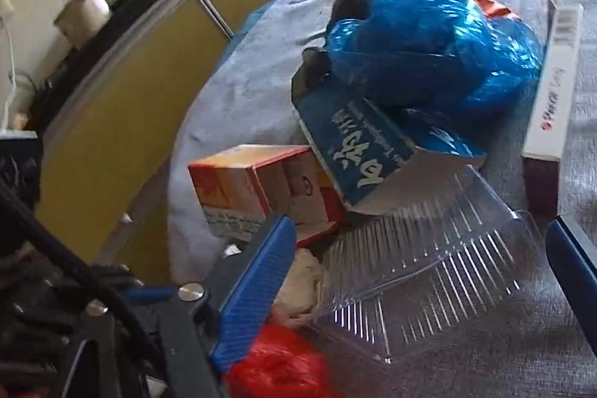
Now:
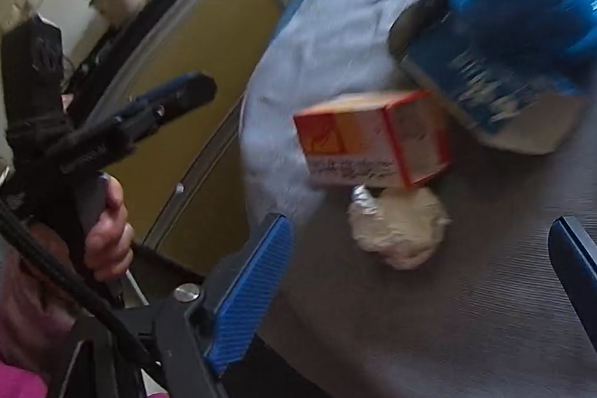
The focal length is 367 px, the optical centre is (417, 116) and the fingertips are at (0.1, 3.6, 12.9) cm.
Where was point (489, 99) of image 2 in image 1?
[358, 161]
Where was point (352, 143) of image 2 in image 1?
[233, 198]
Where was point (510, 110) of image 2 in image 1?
[376, 175]
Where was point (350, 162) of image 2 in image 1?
[235, 217]
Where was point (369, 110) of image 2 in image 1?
[241, 167]
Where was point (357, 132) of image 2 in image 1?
[235, 189]
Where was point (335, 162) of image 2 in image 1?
[224, 215]
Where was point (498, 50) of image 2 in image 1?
[386, 103]
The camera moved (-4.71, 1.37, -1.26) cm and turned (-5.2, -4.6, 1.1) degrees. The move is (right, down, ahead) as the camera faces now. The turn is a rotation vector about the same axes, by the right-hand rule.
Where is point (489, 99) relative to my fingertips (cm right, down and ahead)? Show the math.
Match in image 1: (358, 161)
Lens distortion: small
Without the rotation = (358, 161) rotated by (5.2, 4.6, -1.1) degrees = (389, 128)
Shift in x = 389 - 489 = -100 px
Pixels from centre = 389 - 417 = -28 px
Depth = (focal length * move right - pixels from centre * move ahead) / shift = (367 * (-4.71) - (-28) * (-1.26)) / (-100) = (-1728.57 - 35.28) / (-100) = -1763.85 / (-100) = 17.6 cm
Right of the camera = (x - centre x) * depth / focal length = (489 - 417) * 17.6 / 367 = 3.5 cm
Down from the camera = (y - centre y) * depth / focal length = (99 - 116) * 17.6 / 367 = -0.8 cm
Offset = (right, down, depth) - fingertips = (3.5, -0.8, 17.6) - (0.1, 3.6, 12.9) = (3.4, -4.4, 4.7) cm
Between the fingers? no
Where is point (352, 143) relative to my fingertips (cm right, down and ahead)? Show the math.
Match in image 1: (233, 198)
Lens distortion: too large to triangulate
Depth ≈ 19.6 cm
Right of the camera = (x - centre x) * depth / focal length = (352 - 417) * 19.6 / 367 = -3.5 cm
Down from the camera = (y - centre y) * depth / focal length = (143 - 116) * 19.6 / 367 = 1.4 cm
Offset = (right, down, depth) - fingertips = (-3.5, 1.4, 19.6) - (0.1, 3.6, 12.9) = (-3.6, -2.2, 6.7) cm
Between the fingers? no
